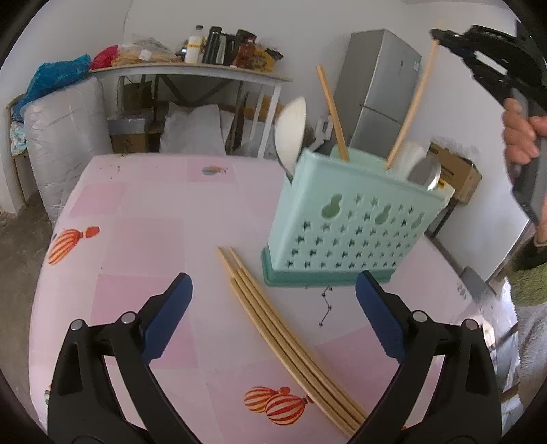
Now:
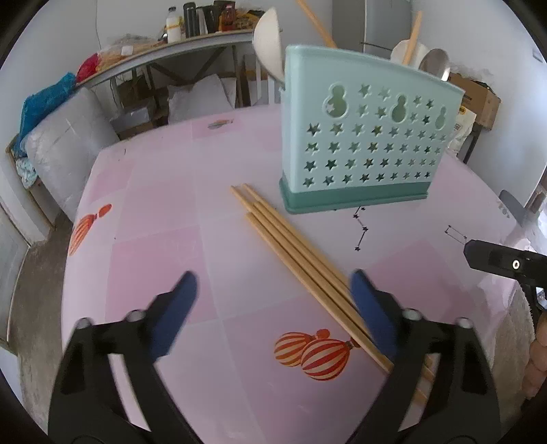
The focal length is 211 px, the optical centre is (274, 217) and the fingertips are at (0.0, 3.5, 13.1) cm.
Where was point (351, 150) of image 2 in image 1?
[333, 244]
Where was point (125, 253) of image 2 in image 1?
[110, 288]
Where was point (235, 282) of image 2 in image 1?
[215, 340]
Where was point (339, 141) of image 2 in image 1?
[324, 236]
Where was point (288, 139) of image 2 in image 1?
[281, 224]
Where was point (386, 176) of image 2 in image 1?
[357, 264]
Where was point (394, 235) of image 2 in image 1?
[353, 315]
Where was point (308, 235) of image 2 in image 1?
[280, 308]
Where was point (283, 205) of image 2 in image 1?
[262, 276]
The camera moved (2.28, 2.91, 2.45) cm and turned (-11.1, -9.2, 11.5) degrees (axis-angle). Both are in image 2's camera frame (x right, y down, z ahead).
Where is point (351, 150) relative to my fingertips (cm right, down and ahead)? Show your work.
Same point in image 1: (333, 244)
Lens distortion: too large to triangulate
Depth by eye ≈ 15.7 cm
Right of the camera ≈ 6.3 cm
Down from the camera ≈ -5.5 cm
From the fingertips = (right, down, depth) − fingertips = (6.3, -5.5, 15.7) − (0.0, 3.5, 13.1) = (6.3, -9.0, 2.6) cm
Is that point where the fingertips would close? no
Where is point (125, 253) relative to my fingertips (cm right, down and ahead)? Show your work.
Same point in image 1: (110, 288)
Lens distortion: too large to triangulate
Depth by eye ≈ 15.9 cm
Right of the camera ≈ -13.9 cm
Down from the camera ≈ 3.3 cm
From the fingertips = (right, down, depth) − fingertips = (-13.9, 3.3, 15.9) − (0.0, 3.5, 13.1) = (-13.9, -0.2, 2.8) cm
Is that point where the fingertips would close? no
